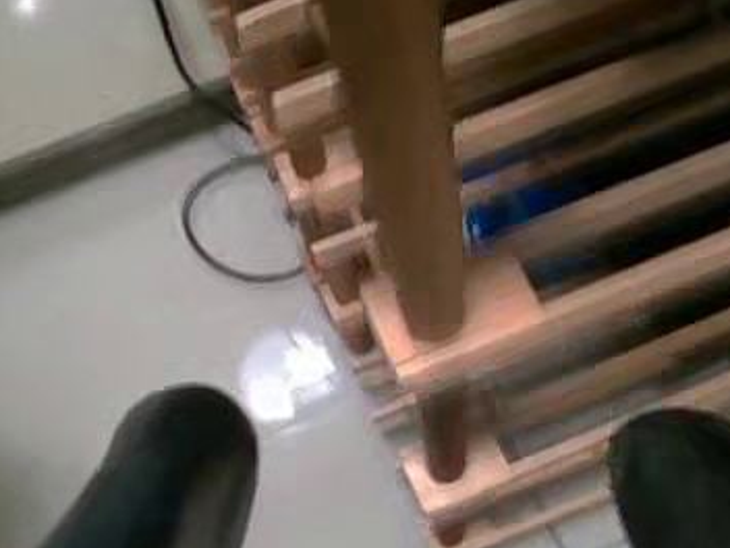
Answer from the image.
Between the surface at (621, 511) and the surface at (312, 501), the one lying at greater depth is the surface at (312, 501).
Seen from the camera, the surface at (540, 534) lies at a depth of 68 cm.
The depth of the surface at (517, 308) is 28 cm.
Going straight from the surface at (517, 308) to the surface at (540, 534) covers 46 cm.
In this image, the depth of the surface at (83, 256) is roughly 86 cm.
